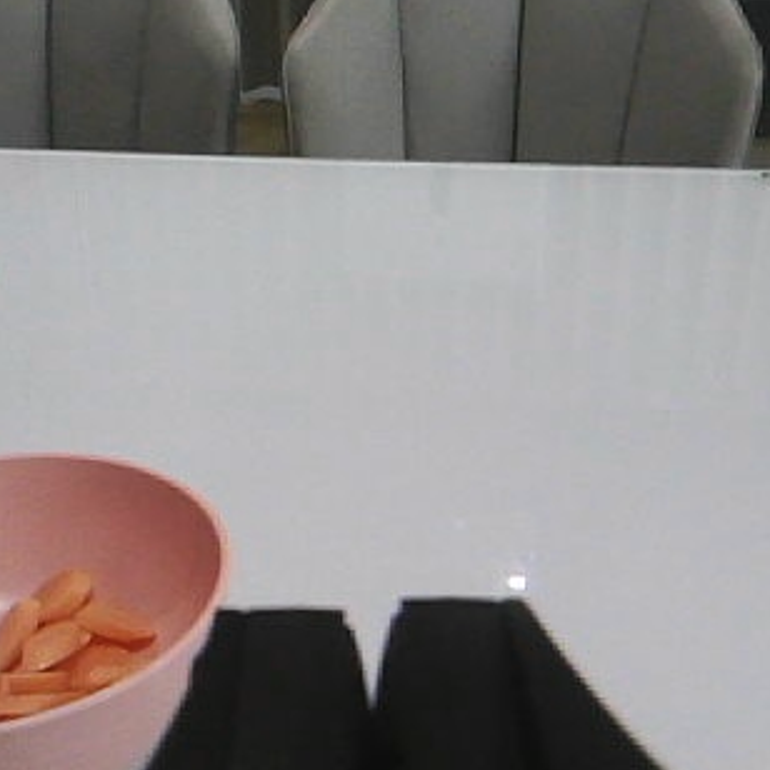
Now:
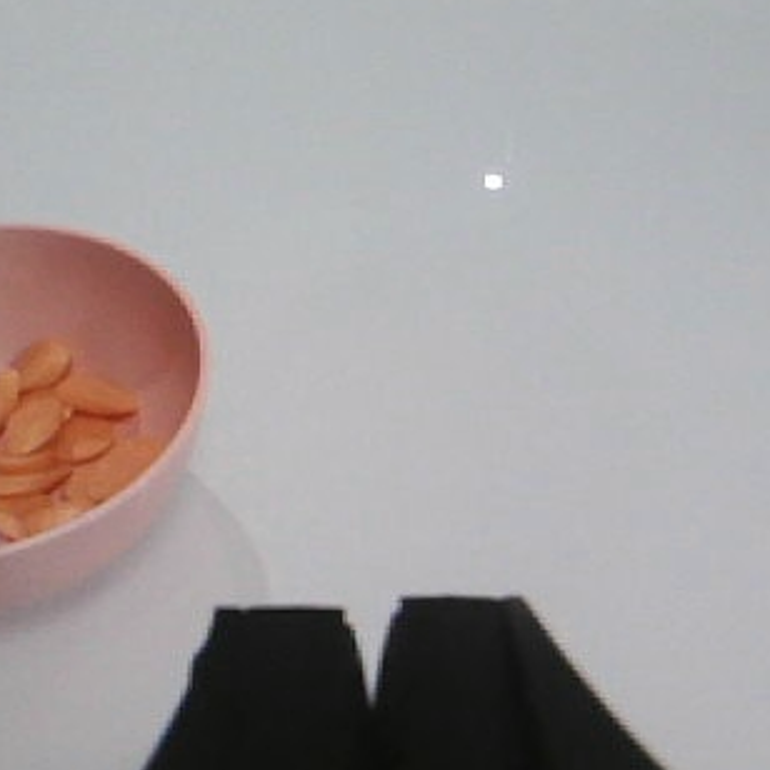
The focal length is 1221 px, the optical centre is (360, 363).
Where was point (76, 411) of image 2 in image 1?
[94, 636]
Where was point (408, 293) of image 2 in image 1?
[432, 547]
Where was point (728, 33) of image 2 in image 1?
[732, 340]
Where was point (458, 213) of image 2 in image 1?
[480, 480]
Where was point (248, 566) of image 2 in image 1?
out of view
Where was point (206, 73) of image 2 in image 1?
[241, 370]
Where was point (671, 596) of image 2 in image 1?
out of view
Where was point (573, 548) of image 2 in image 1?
out of view
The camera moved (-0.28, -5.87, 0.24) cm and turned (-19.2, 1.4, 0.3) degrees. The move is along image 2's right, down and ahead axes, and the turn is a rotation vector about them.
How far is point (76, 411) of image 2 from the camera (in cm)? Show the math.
Match in image 1: (94, 636)
Lens distortion: small
With the camera's turn undone = (94, 636) rotated by (19.2, -1.4, -0.3) degrees = (68, 224)
Disparity in y = 224 - 411 = -187 px
Pixels from centre = 224 - 363 = -139 px
Depth = (focal length * move down - pixels from centre * move ahead) / disparity = (1221 * (-5.87) - (-139) * 0.24) / (-187) = (-7167.27 - (-33.36)) / (-187) = -7133.91 / (-187) = 38.1 cm
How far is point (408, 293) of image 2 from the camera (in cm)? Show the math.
Match in image 1: (432, 547)
Lens distortion: small
With the camera's turn undone = (432, 547) rotated by (19.2, -1.4, -0.3) degrees = (402, 134)
Disparity in y = 134 - 293 = -159 px
Pixels from centre = 134 - 363 = -229 px
Depth = (focal length * move down - pixels from centre * move ahead) / disparity = (1221 * (-5.87) - (-229) * 0.24) / (-159) = (-7167.27 - (-54.96)) / (-159) = -7112.31 / (-159) = 44.7 cm
